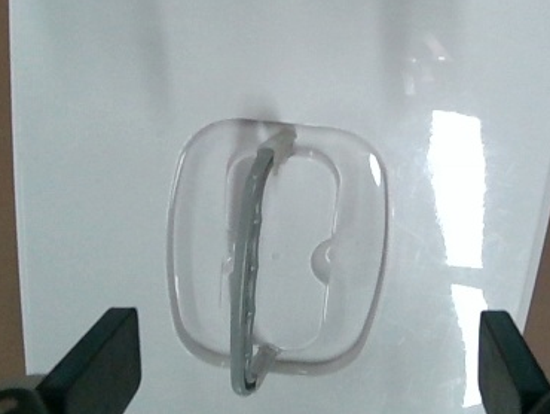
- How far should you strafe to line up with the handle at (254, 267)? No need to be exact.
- From here, 3 centimeters left.
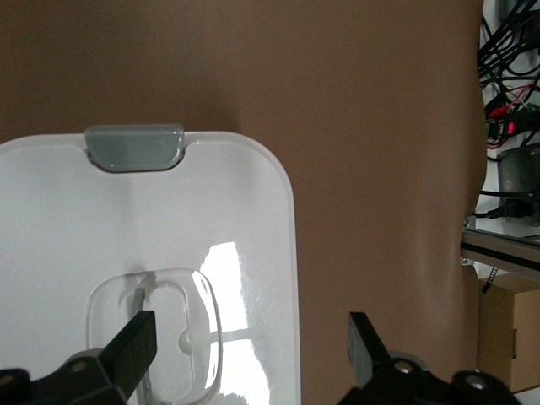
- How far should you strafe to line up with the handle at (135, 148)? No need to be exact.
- From here, 8 centimeters left.
